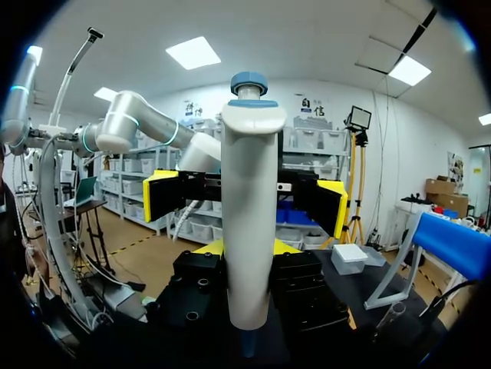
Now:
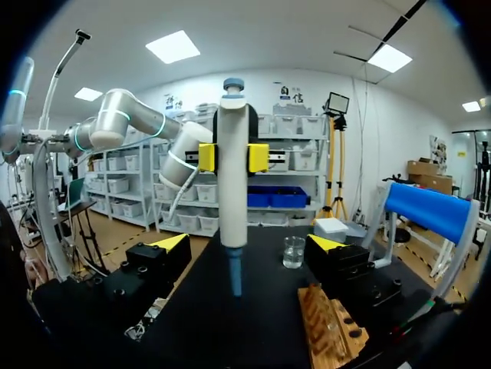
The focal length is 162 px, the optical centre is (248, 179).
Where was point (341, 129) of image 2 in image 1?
[362, 145]
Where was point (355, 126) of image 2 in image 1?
[376, 142]
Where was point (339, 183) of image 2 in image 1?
[358, 201]
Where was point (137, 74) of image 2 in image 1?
[157, 79]
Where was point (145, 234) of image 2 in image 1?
[155, 237]
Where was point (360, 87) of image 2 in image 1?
[381, 101]
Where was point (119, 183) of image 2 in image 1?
[133, 185]
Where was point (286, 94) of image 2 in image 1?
[307, 106]
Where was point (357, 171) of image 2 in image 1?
[376, 189]
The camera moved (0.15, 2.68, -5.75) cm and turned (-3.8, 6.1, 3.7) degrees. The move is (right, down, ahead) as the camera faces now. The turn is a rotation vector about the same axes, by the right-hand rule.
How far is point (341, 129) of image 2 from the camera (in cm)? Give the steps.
Same point in image 1: (362, 145)
Lens distortion: too large to triangulate
Depth: about 174.6 cm
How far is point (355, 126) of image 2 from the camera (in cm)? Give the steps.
Same point in image 1: (376, 142)
Lens distortion: too large to triangulate
Depth: about 211.7 cm
